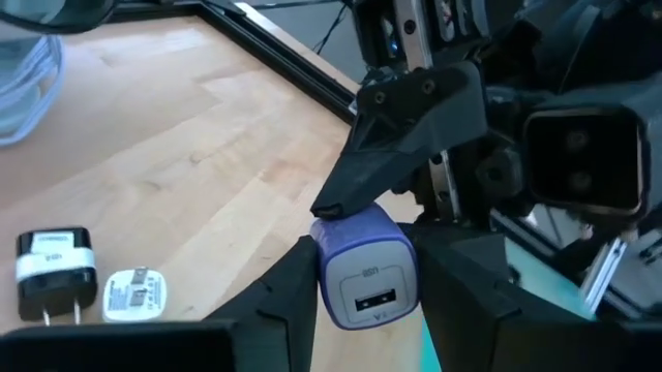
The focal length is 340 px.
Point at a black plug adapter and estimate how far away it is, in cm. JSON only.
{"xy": [56, 269], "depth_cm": 17.1}
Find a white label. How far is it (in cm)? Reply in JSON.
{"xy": [52, 242], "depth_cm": 17.8}
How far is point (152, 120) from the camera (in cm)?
32.2
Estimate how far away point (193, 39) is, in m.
0.464
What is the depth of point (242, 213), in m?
0.303
